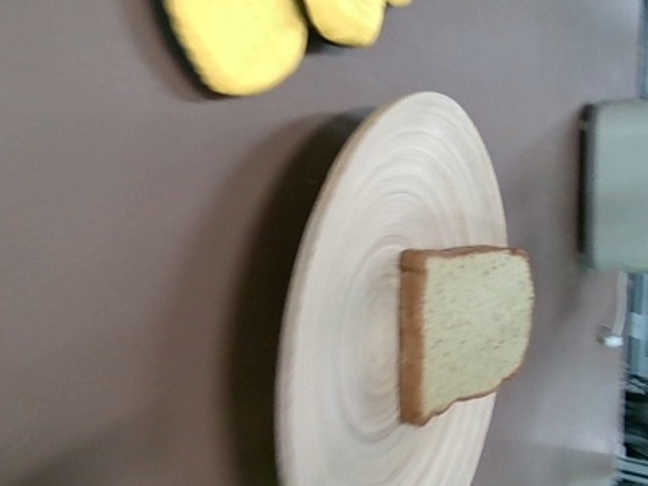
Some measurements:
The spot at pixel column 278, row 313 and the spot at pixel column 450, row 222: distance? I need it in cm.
16.8

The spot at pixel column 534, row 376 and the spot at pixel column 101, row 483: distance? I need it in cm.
67.4

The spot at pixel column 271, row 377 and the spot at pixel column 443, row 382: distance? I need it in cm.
14.1

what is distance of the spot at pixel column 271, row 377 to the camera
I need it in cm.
32.6

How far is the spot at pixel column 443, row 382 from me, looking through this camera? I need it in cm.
41.7

